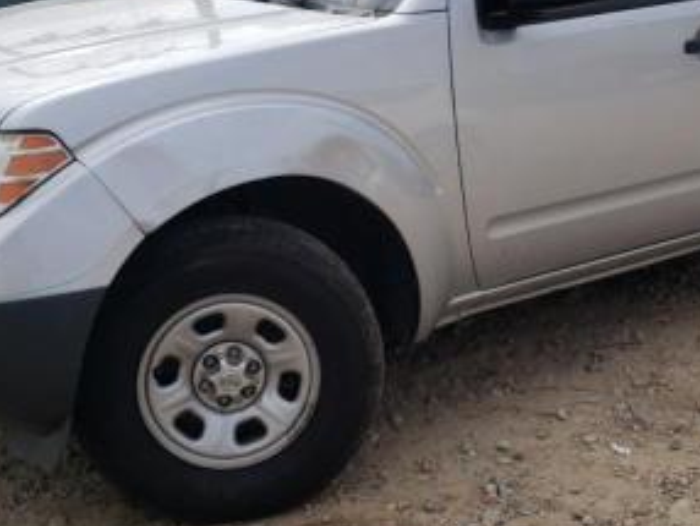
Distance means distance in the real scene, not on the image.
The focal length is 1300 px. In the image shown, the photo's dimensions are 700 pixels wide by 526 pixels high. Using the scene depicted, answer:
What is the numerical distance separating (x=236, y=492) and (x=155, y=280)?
23.9 inches

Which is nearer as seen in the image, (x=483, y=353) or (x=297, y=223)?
(x=297, y=223)

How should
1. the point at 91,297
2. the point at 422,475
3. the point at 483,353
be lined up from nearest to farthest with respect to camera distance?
1. the point at 91,297
2. the point at 422,475
3. the point at 483,353

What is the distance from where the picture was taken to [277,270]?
328 cm

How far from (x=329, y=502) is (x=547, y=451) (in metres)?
0.69

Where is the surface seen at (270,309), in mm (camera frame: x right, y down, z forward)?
(-199, 115, 3308)

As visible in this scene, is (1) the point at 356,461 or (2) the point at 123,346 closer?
(2) the point at 123,346

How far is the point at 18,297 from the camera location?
9.86 feet

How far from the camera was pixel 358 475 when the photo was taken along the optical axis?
12.3 ft

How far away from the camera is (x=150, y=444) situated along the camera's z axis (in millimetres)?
3273

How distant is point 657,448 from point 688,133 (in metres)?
1.04

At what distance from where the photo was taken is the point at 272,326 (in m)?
3.34

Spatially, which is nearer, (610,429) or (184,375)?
(184,375)

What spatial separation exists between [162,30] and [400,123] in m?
0.72

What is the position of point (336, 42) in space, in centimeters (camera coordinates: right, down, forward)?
(-4, -59, 345)

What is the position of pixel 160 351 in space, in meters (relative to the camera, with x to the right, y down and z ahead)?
(-0.46, 0.21, 3.23)

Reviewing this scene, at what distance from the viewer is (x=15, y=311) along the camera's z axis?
3.01 meters

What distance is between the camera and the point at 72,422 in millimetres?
3258

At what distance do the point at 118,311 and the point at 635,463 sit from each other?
61.2 inches

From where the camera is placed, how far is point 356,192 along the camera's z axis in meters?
3.46

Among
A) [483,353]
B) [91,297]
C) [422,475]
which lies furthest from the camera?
[483,353]

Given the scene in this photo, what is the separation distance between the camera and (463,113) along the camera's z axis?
143 inches

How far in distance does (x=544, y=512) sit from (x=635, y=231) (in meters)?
1.08
